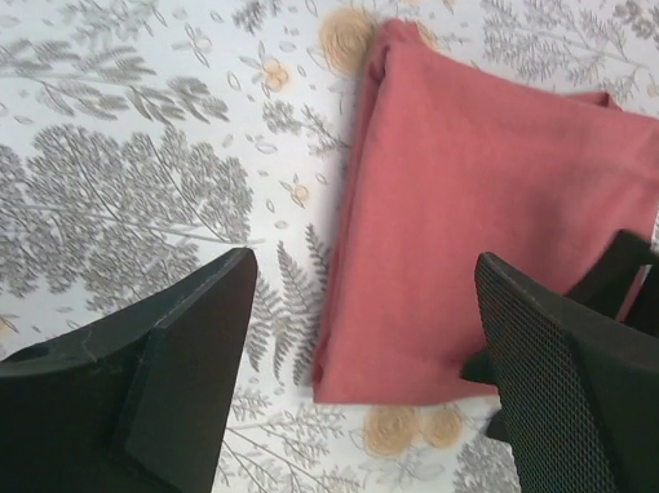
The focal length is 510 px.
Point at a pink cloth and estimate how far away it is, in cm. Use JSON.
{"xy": [472, 161], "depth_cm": 31.2}
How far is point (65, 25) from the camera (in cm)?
23.4
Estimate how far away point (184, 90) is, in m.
0.26
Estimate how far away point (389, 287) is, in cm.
28.8
